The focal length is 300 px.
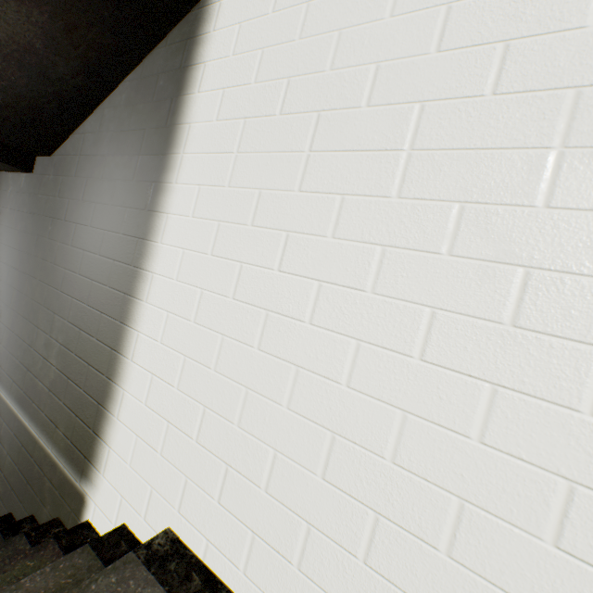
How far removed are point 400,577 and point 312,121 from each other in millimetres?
1604

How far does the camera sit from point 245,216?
1.34m

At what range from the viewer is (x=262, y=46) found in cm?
140

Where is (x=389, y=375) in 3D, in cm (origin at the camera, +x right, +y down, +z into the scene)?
(30, 26, 96)

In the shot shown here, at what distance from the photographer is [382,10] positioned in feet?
3.64

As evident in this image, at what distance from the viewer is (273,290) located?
1.22m

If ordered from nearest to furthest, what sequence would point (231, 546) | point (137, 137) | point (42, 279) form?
point (231, 546)
point (137, 137)
point (42, 279)

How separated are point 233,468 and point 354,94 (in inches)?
61.3

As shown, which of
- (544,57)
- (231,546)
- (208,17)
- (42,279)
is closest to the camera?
(544,57)

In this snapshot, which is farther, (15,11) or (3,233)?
(3,233)

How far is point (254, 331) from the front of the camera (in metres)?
1.25

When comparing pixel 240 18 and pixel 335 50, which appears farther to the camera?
pixel 240 18

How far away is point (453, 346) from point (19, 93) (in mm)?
2925

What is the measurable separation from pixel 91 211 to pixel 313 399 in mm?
1999

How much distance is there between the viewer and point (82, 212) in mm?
2100

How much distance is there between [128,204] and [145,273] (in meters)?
0.50

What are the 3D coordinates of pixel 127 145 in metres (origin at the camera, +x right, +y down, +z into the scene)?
(-1.08, -0.97, 1.90)

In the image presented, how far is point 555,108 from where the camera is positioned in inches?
32.2

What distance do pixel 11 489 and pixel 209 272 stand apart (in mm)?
2408

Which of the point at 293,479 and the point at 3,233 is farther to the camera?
the point at 3,233

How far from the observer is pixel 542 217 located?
2.65 ft

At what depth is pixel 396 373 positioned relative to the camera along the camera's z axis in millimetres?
950

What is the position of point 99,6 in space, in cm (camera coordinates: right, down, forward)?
(-107, -157, 161)
